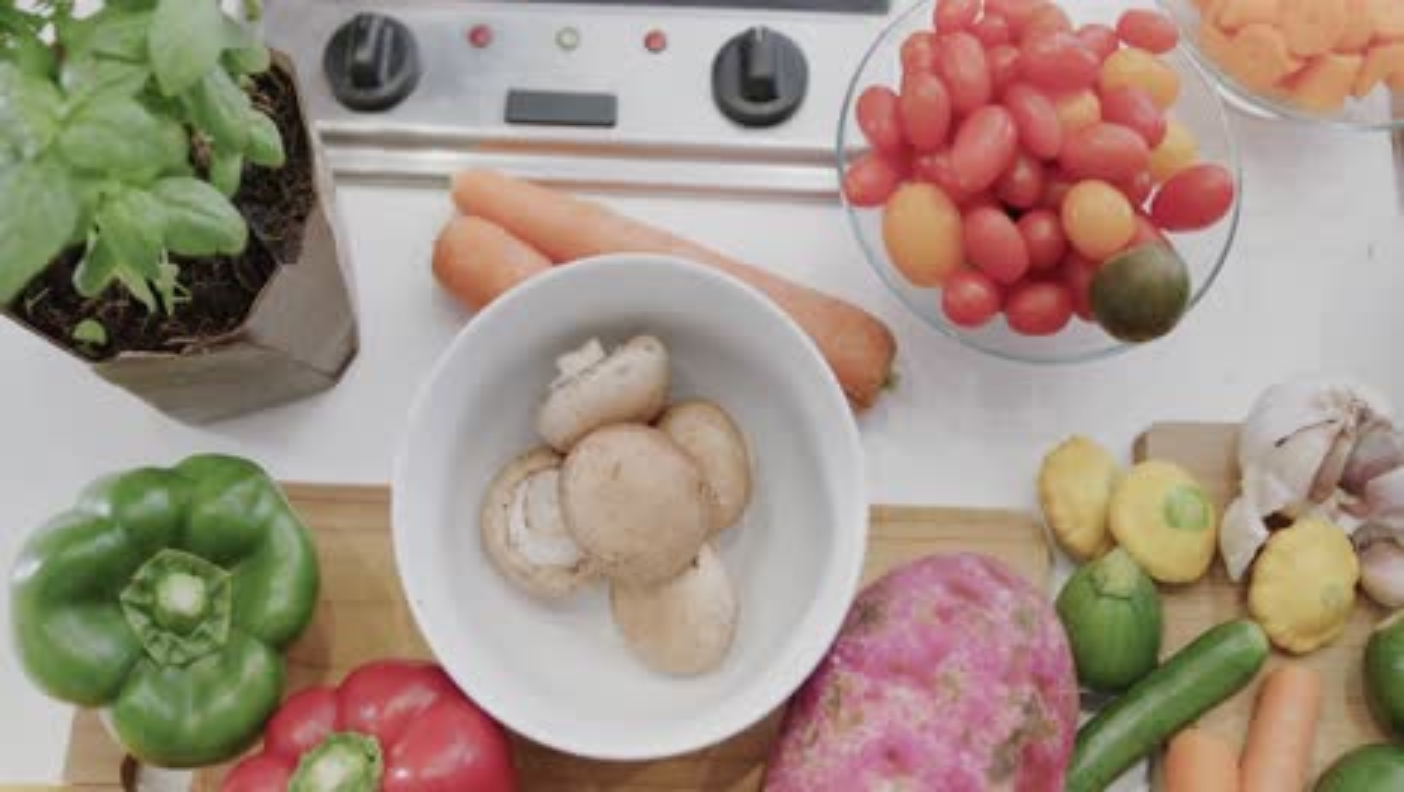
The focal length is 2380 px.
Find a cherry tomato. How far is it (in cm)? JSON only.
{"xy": [922, 232], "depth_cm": 76.5}
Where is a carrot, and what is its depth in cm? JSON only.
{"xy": [616, 232], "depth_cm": 82.1}
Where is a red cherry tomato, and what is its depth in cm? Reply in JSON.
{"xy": [1192, 199], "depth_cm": 77.0}
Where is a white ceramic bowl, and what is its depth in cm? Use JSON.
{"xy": [580, 634], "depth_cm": 76.5}
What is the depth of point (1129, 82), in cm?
76.9
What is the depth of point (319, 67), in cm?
83.6
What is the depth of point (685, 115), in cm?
83.7
